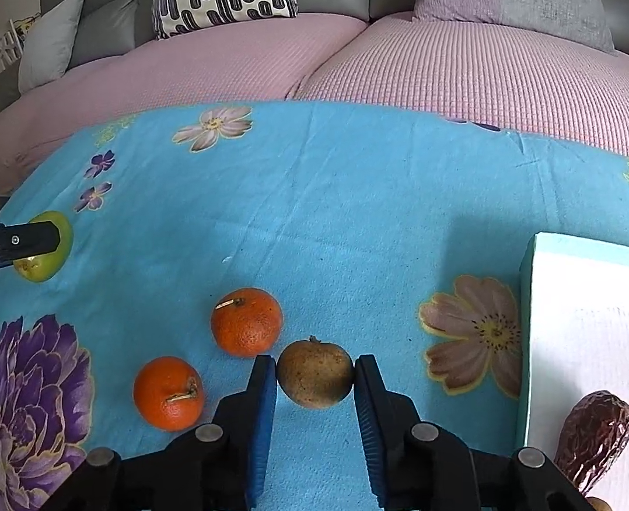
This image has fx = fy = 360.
**From the camera's point of view, which is nearer: point (246, 183) or point (285, 327)?**
Point (285, 327)

**What's the distance from my viewpoint to point (244, 170)? No need to be exact.**
Roughly 28 cm

**From where the camera is, is point (509, 109) the more distant one compared to point (73, 429)?**
Yes

